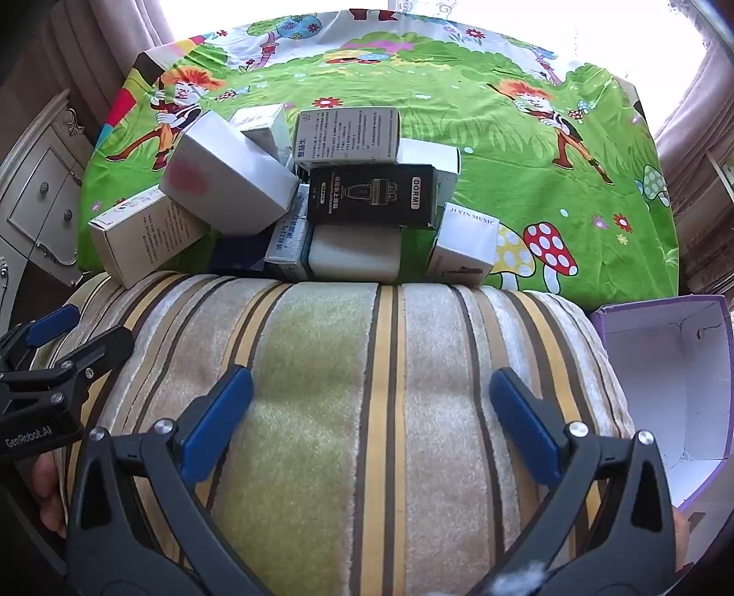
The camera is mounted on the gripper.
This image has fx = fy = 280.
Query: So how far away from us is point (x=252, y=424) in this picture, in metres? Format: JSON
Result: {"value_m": 0.087}
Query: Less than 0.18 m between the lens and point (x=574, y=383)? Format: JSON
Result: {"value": true}
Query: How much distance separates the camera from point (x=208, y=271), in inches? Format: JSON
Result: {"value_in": 7.4}
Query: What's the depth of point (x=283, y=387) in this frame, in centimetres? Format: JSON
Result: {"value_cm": 10.0}
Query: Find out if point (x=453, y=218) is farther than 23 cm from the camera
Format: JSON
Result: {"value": false}
